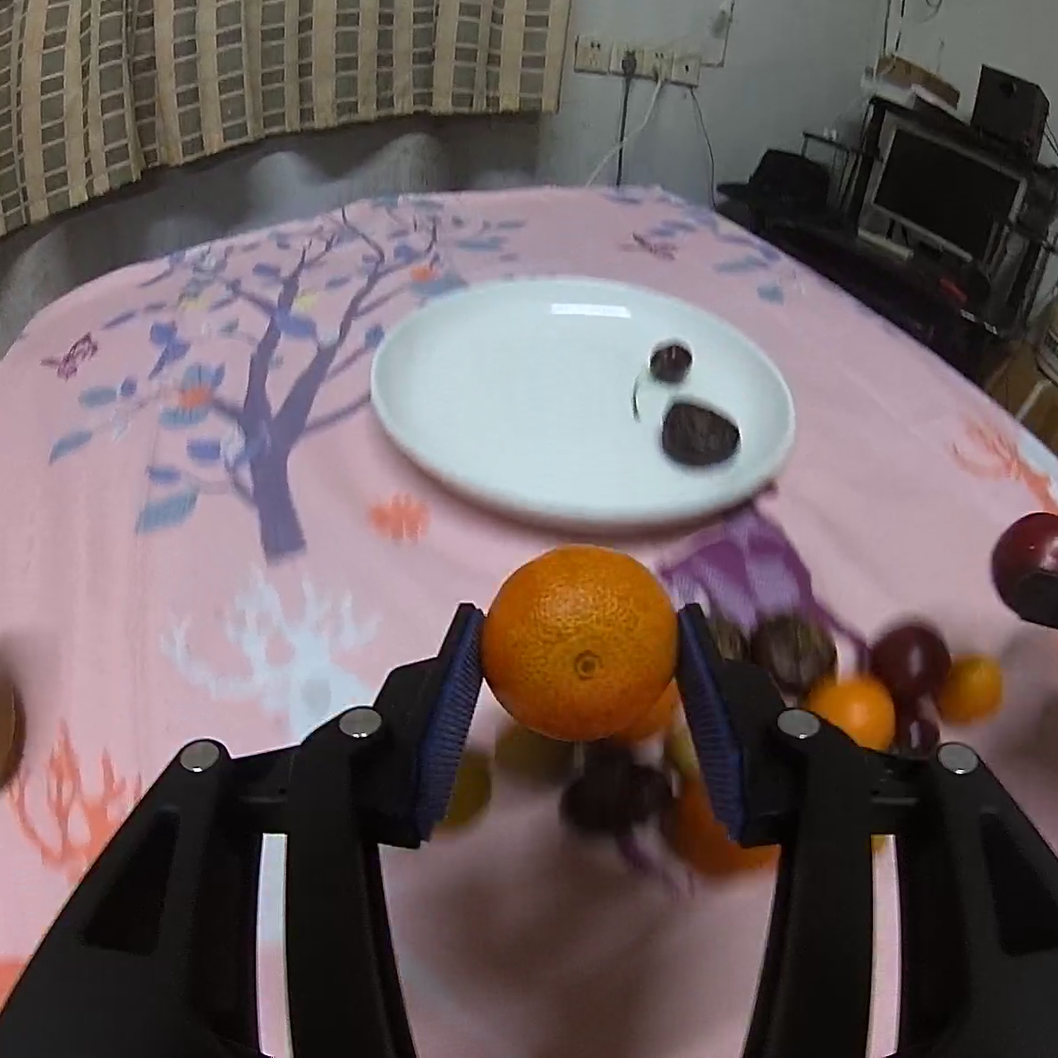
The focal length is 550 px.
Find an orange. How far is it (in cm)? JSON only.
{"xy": [581, 643], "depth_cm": 10.3}
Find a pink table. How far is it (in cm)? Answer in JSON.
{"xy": [139, 612], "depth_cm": 19.7}
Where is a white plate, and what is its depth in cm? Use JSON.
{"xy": [514, 406], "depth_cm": 33.3}
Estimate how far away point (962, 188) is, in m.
1.018
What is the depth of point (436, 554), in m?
0.250
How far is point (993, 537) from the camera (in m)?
0.290
